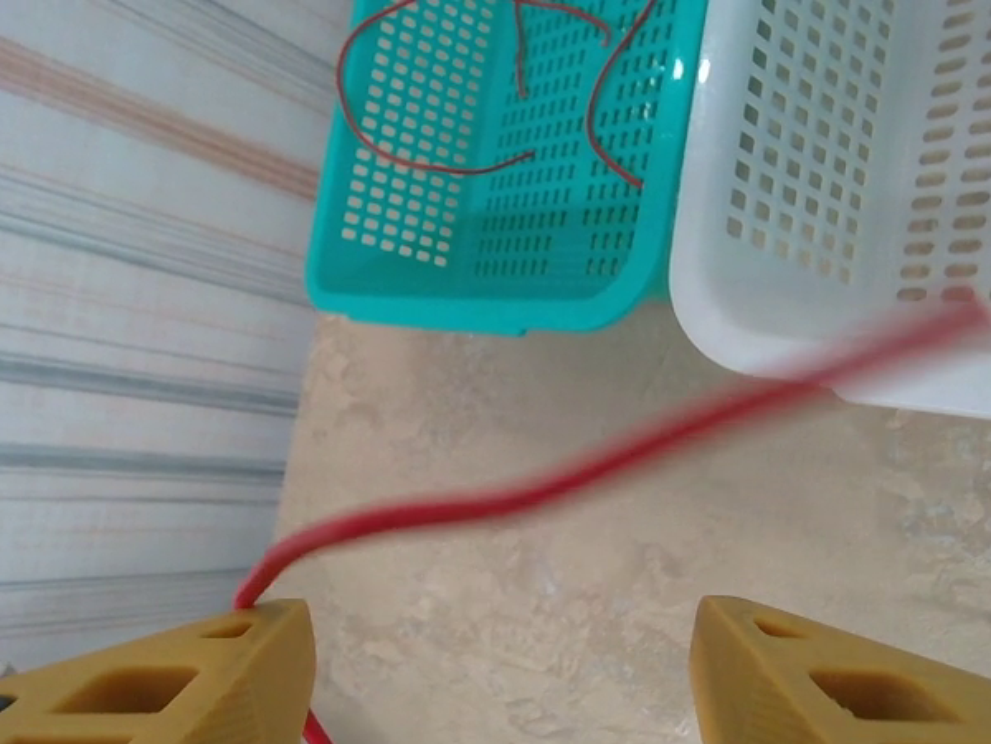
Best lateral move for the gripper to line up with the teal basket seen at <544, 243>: right.
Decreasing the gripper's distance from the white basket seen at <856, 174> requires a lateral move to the right.
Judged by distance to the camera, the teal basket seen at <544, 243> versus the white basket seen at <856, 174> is farther.
